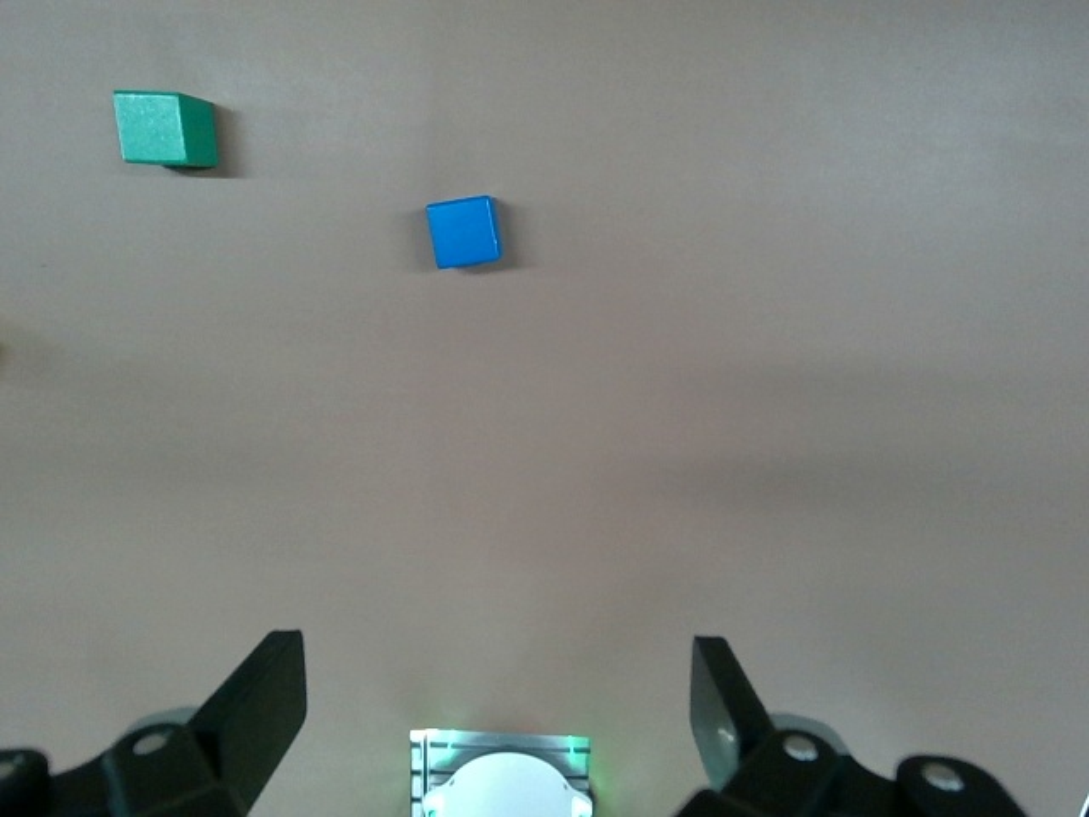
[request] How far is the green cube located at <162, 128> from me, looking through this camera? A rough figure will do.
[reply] 48 centimetres
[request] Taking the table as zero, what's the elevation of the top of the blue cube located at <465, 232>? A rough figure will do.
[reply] 5 centimetres
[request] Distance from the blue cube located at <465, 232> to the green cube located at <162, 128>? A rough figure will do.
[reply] 23 centimetres
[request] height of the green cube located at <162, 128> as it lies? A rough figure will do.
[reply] 5 centimetres
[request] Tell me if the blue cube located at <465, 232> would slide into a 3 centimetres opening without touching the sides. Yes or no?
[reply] no
